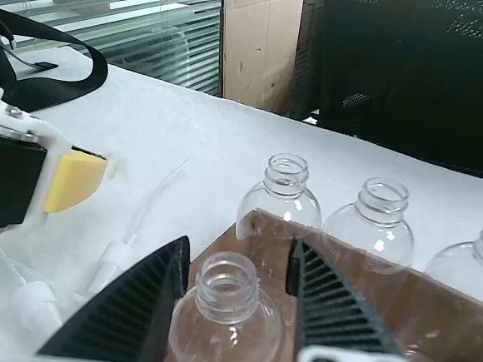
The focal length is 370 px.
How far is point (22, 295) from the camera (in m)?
0.233
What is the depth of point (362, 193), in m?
0.168
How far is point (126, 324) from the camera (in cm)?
9.3
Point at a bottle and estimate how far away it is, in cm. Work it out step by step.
Pixel: (370, 224)
Edge pixels: (346, 204), (408, 265)
Size in the image = √((408 - 346)² + (265 - 204)²) = 87 px
Physical size ≈ 4.0 cm
Distance = focal length × physical size / size in the image = 370 × 4.0 / 87 = 17.0 cm
